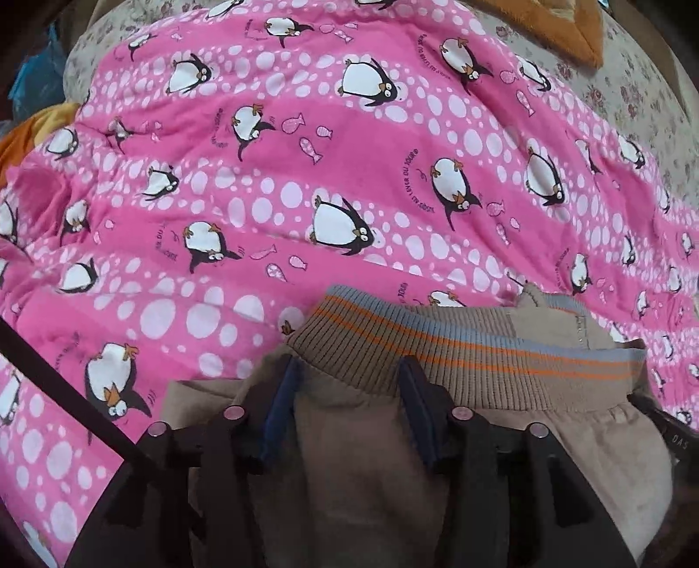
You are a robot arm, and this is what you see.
For the log: distance between the surface at 295,86 and the surface at 376,456, in m? 0.261 m
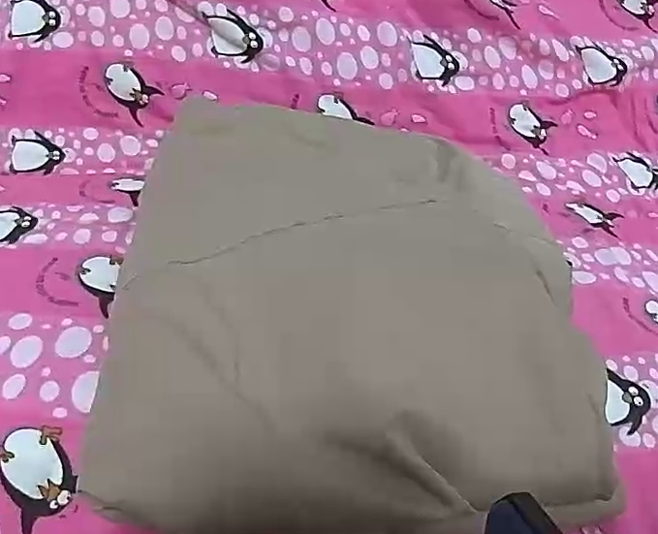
For the log: distance between the surface at 648,189 and the surface at 200,267, in m? 0.448 m
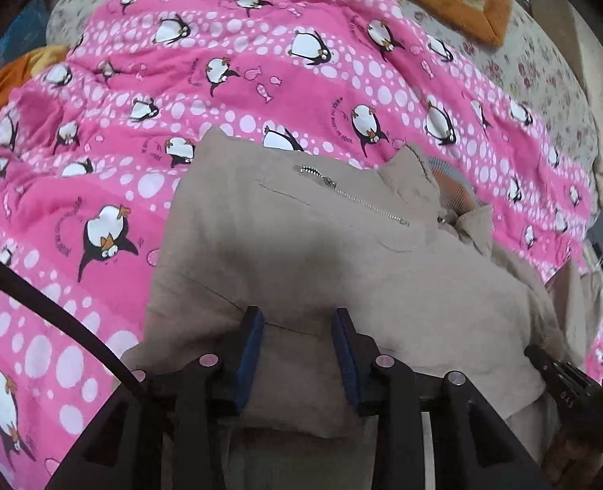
For the log: distance between the surface at 395,190 and the surface at 190,329, in m? 0.206 m
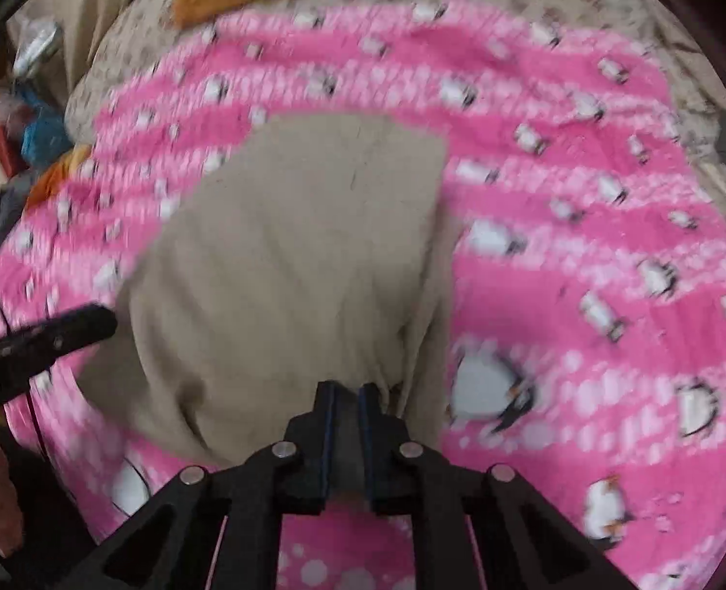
For the log: distance between the surface at 421,459 and the surface at 375,188, in m? 0.145 m
